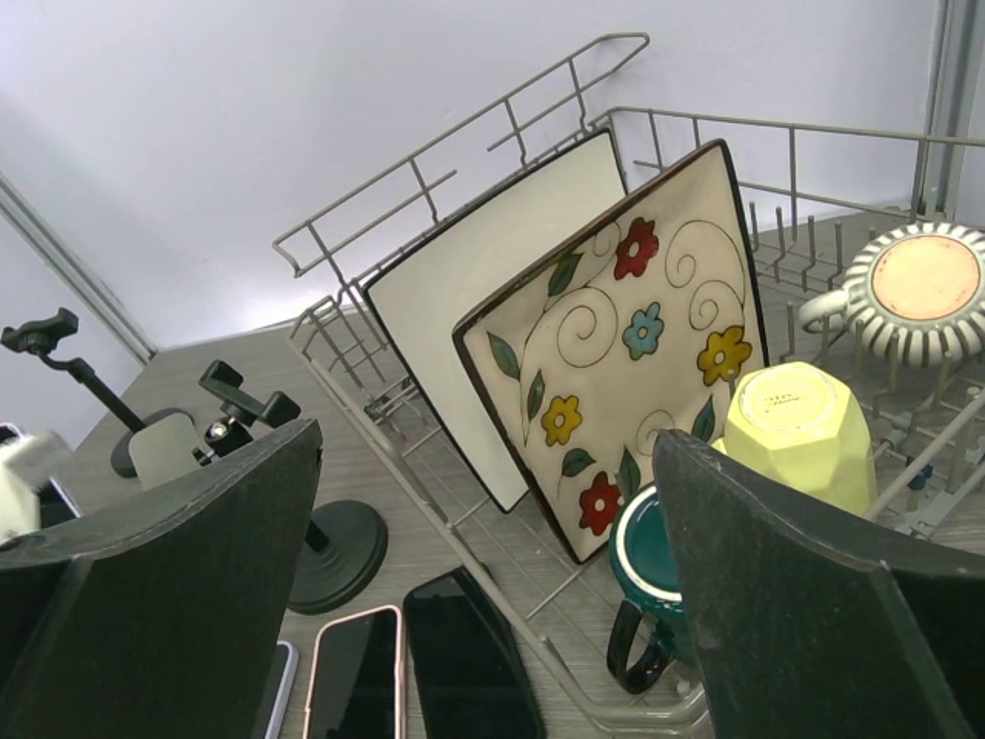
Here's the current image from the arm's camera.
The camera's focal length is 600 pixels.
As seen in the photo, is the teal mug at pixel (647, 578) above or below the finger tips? Below.
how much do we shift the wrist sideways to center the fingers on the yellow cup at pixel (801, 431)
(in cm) right 16.0
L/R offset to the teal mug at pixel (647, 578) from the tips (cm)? right 8.0
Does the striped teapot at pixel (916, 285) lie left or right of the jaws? right
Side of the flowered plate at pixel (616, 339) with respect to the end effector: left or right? right
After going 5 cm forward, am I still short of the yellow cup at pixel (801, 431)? Yes.
